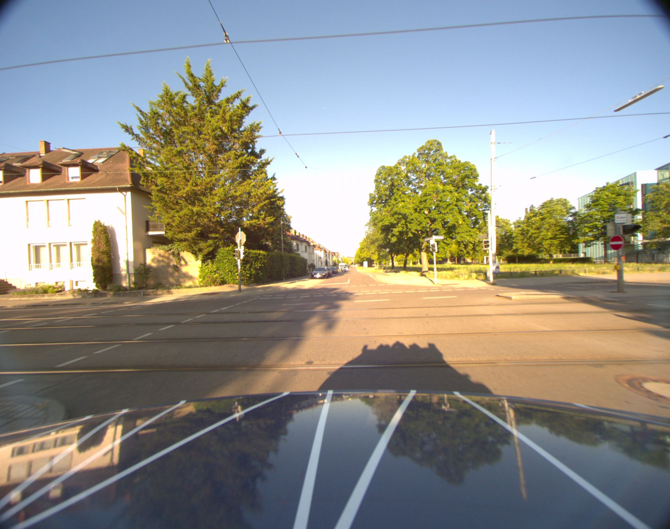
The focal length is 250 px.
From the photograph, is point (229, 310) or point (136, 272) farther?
point (136, 272)

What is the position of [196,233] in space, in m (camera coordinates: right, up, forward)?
(-8.87, 1.96, 15.56)

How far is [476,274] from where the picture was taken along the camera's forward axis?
2154 cm

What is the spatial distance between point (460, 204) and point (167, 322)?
21092mm

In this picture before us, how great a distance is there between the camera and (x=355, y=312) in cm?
844

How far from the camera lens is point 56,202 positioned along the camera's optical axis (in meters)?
17.4

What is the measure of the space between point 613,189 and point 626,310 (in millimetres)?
36943

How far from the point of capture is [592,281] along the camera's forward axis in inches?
635

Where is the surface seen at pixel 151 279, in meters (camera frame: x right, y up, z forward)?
(-13.76, -1.11, 18.10)

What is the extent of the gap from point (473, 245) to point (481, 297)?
48.2ft

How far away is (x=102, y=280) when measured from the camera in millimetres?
16354

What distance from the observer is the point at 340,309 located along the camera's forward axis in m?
9.12

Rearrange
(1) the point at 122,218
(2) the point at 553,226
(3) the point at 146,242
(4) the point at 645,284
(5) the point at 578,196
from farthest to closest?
(5) the point at 578,196
(2) the point at 553,226
(3) the point at 146,242
(1) the point at 122,218
(4) the point at 645,284

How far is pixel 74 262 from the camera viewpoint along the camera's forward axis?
1754cm

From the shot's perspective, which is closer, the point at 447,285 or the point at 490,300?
the point at 490,300

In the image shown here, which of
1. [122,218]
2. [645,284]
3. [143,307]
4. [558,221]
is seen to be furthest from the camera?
[558,221]

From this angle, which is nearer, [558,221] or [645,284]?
[645,284]

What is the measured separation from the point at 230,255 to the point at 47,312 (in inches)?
359

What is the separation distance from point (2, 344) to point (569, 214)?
185ft

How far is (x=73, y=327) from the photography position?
7.52 m

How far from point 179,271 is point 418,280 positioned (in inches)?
733

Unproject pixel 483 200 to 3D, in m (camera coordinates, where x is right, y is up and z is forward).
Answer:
(13.35, 5.73, 22.39)

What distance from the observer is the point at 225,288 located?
1725 cm
